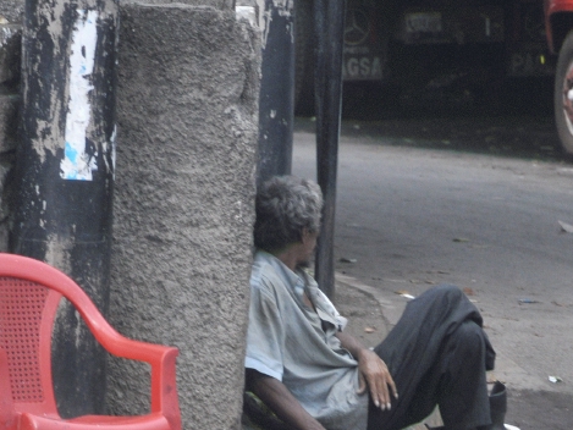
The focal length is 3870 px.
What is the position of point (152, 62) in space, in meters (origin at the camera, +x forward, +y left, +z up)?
(11.82, 0.41, 0.47)

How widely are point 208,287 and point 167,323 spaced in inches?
7.0

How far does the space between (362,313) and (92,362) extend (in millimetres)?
6630

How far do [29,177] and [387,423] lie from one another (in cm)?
208

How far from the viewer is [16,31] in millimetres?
11560

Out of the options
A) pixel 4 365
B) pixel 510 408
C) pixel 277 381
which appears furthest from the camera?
pixel 510 408

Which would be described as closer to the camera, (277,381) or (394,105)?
(277,381)

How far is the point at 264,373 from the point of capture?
40.0 ft

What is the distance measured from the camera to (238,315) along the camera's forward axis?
11850mm

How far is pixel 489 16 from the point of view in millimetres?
41230

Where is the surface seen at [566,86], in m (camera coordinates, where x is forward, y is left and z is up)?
(35.58, -2.57, 1.18)

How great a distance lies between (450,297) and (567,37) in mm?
23209

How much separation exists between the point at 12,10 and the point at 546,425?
370 centimetres

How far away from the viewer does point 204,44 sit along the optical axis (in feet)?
38.6

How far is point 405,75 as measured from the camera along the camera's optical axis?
42215 millimetres

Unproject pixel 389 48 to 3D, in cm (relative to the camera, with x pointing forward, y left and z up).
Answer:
(4118, -109, 178)

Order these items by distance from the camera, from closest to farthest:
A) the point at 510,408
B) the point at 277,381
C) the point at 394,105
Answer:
the point at 277,381 → the point at 510,408 → the point at 394,105

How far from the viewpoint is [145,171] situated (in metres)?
11.9

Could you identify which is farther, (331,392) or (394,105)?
(394,105)

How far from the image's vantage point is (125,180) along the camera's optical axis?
1190cm

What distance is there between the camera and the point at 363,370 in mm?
12582

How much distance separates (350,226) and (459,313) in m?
12.8
